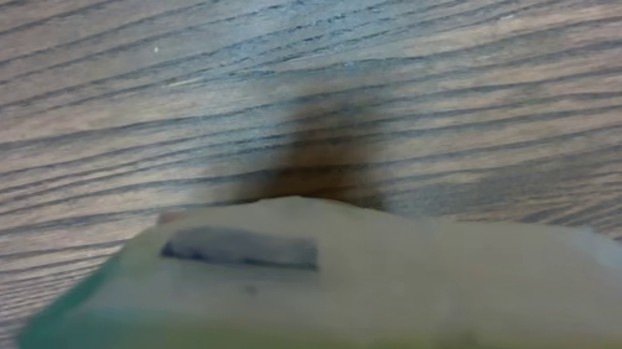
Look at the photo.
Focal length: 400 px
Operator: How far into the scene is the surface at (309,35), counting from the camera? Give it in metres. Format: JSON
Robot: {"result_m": 0.139}
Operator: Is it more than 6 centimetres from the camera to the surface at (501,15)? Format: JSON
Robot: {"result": true}
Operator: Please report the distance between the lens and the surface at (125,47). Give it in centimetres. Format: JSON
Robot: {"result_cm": 13.9}
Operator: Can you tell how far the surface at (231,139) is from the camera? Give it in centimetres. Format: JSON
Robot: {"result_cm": 14.5}
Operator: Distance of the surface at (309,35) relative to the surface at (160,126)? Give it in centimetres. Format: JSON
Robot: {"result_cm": 6.2}
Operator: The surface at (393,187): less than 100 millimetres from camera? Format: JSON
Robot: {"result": false}
